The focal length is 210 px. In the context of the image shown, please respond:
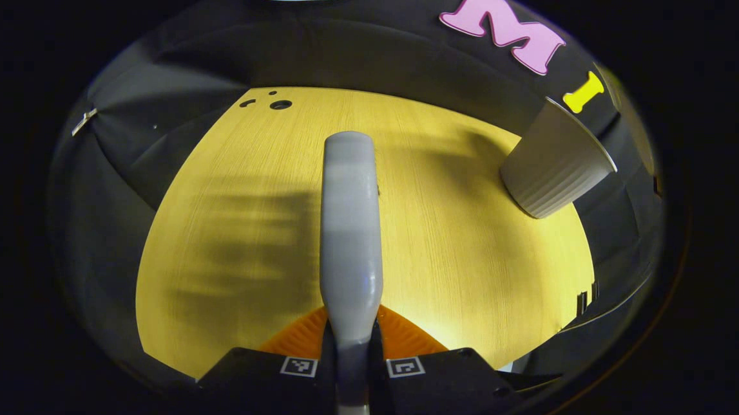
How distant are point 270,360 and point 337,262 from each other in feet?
0.207

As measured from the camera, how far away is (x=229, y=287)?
150 millimetres

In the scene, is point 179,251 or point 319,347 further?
point 179,251

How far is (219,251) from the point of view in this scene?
165 millimetres

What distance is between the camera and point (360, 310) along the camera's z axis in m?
0.089

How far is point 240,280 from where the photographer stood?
157mm

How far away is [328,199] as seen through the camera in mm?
107

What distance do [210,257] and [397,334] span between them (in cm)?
19.2

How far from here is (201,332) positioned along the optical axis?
4.46 inches

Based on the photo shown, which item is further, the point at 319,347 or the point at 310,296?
the point at 310,296

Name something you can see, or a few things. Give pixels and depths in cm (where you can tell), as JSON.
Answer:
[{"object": "broom", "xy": [350, 229], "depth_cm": 10.2}, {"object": "worktop", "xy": [457, 255]}]

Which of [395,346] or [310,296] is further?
[310,296]

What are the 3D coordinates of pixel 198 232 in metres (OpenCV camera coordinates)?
(-0.186, 0.030, 0.168)

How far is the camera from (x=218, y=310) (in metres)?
0.134

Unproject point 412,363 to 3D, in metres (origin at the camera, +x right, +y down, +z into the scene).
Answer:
(0.020, 0.073, 0.061)

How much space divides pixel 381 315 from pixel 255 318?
0.121 metres

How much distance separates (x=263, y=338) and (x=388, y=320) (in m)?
0.123

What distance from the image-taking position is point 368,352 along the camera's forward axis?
0.085 meters
